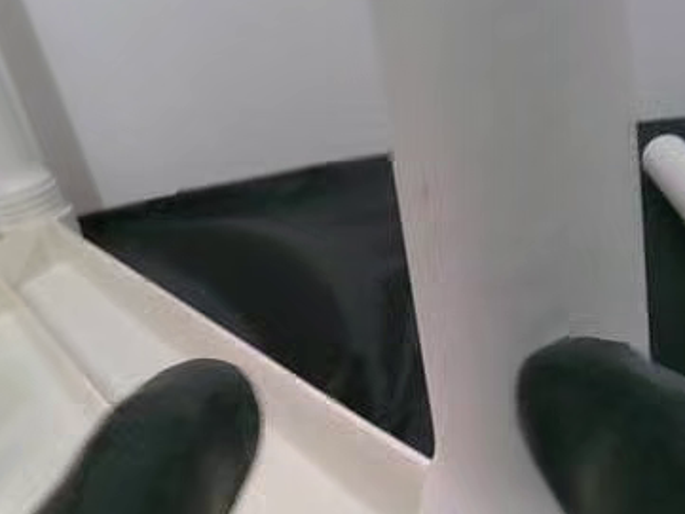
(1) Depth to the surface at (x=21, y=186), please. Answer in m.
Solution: ~0.568 m
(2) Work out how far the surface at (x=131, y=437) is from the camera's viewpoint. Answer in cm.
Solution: ~7.7 cm
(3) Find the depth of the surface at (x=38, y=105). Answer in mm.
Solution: ~602 mm
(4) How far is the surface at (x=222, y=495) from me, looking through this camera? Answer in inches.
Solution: ~3.0 in
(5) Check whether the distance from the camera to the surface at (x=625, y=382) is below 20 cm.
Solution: Yes
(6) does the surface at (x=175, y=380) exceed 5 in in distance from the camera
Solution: No
